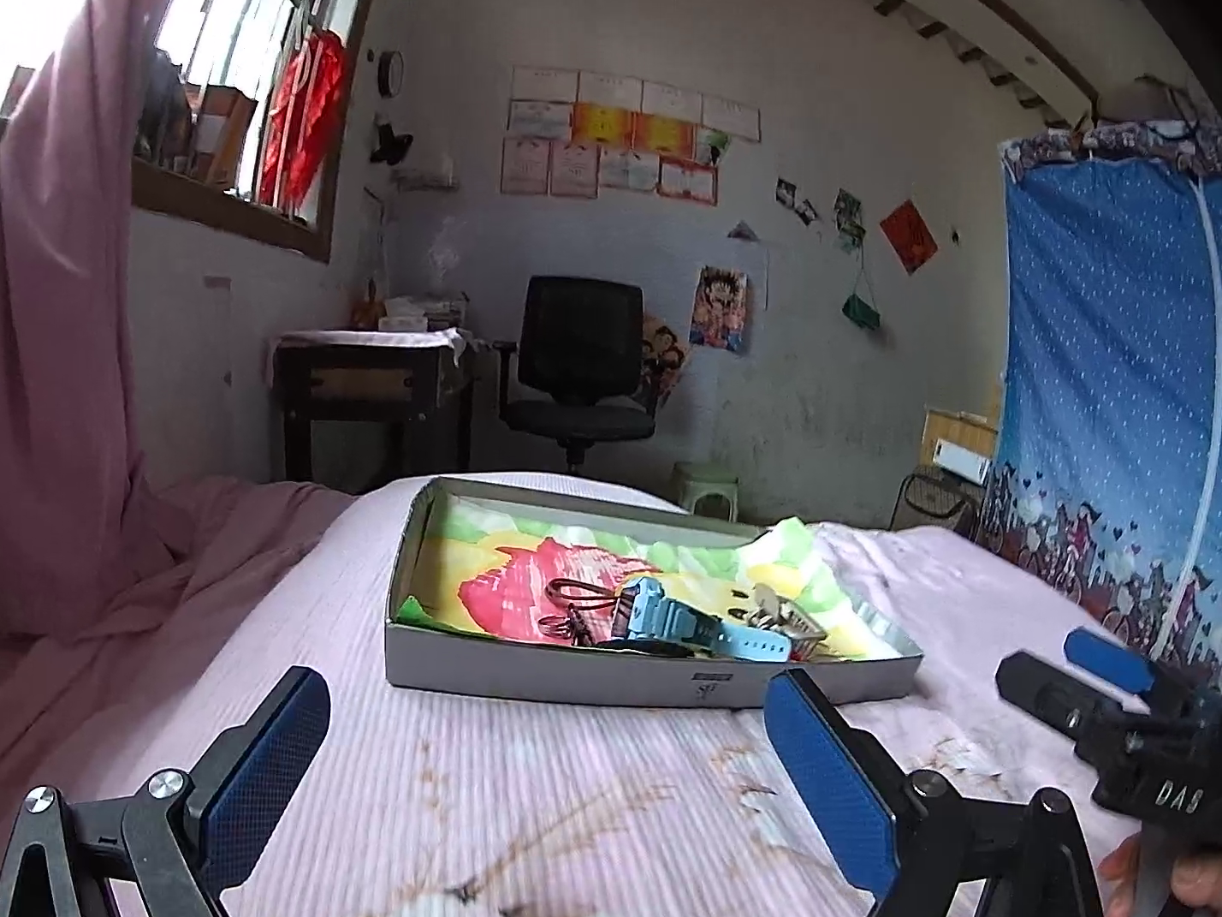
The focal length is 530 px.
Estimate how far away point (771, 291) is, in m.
2.070
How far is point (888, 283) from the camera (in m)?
2.041
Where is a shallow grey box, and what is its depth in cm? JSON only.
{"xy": [420, 657], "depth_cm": 23.4}
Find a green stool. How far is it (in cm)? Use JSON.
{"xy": [706, 491], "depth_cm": 190.0}
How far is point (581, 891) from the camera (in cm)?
14.0
